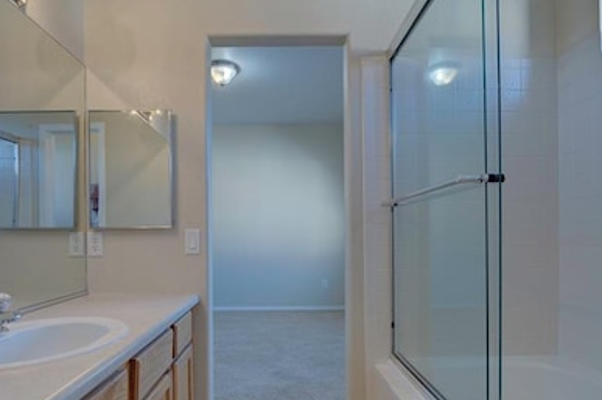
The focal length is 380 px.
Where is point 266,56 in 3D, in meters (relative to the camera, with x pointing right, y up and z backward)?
(-0.29, 1.21, -3.36)

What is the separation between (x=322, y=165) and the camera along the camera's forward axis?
213 inches

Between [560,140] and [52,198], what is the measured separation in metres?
2.58

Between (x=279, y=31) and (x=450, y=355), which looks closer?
(x=450, y=355)

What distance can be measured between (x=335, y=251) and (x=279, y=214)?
954mm

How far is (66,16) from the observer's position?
1.91m

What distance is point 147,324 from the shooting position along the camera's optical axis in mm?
1284

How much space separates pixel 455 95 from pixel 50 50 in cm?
180

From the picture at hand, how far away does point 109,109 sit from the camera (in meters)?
2.03

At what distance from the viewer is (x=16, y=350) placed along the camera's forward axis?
117 centimetres

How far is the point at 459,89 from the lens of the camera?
5.47 ft

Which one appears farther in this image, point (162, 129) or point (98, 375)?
point (162, 129)

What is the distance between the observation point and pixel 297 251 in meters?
5.34

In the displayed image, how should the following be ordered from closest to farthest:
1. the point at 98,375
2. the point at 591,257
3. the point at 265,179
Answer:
1. the point at 98,375
2. the point at 591,257
3. the point at 265,179

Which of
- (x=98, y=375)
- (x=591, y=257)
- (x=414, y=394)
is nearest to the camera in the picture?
(x=98, y=375)

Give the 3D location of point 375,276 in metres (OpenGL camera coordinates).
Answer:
(0.39, -0.41, -1.95)

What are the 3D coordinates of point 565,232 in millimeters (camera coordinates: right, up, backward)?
(1420, -182, -1985)

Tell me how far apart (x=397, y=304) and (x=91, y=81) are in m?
1.96

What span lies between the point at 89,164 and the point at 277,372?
2.12 meters

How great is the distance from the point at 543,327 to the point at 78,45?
2.84m

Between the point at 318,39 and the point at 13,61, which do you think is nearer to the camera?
the point at 13,61

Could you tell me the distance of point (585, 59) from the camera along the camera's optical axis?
76.5 inches

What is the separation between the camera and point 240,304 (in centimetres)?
527
